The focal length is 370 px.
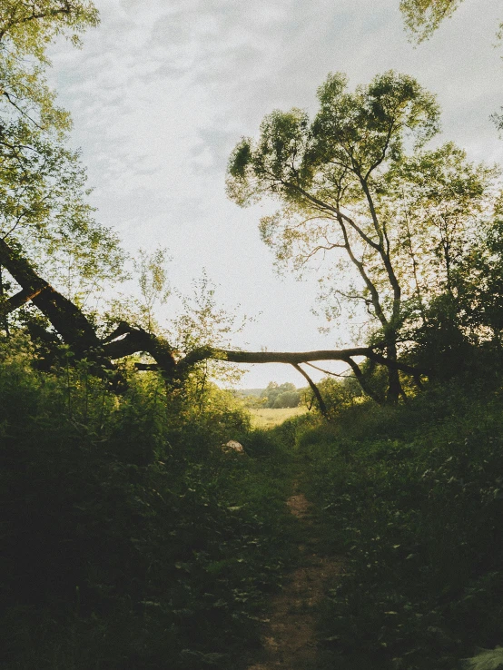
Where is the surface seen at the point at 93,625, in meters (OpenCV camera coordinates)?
(-1.58, 2.93, 3.77)

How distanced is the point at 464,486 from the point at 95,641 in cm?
519

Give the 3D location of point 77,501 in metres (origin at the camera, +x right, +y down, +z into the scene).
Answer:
(-2.18, 2.09, 4.70)

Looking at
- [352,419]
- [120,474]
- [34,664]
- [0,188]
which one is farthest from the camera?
[352,419]

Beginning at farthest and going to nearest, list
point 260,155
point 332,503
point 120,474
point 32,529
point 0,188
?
1. point 260,155
2. point 0,188
3. point 332,503
4. point 120,474
5. point 32,529

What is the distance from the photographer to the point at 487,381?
12922 mm

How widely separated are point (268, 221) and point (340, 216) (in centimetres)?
453

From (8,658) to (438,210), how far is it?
79.1ft

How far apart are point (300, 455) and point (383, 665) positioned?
40.0 feet

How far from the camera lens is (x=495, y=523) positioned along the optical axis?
4664 millimetres

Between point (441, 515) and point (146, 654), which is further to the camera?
point (441, 515)

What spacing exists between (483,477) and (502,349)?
32.3ft

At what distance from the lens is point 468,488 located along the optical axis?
221 inches

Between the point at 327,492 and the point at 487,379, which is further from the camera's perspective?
the point at 487,379

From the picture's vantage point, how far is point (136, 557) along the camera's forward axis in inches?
189

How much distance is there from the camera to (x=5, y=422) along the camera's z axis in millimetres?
4473

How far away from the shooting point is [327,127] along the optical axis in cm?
2102

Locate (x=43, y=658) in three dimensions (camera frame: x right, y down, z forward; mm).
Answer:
(-1785, 2772, 3209)

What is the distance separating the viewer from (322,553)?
6.02m

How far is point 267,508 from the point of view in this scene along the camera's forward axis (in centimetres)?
773

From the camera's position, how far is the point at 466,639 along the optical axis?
10.5 ft

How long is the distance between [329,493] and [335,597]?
13.3 ft
